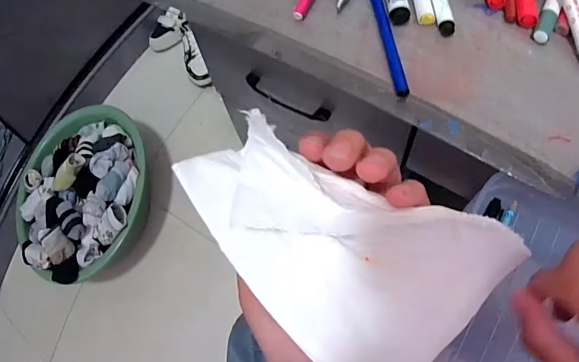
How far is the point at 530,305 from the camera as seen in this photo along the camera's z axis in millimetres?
165

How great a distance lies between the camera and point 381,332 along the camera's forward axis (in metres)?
0.18

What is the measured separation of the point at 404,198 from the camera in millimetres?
174

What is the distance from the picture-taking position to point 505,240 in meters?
0.18

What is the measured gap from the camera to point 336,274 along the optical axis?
19.1 cm

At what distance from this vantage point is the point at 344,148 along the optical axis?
17.7 centimetres

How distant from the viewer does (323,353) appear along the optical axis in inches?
6.89

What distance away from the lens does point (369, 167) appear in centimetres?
17.1

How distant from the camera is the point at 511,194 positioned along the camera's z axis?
306 millimetres
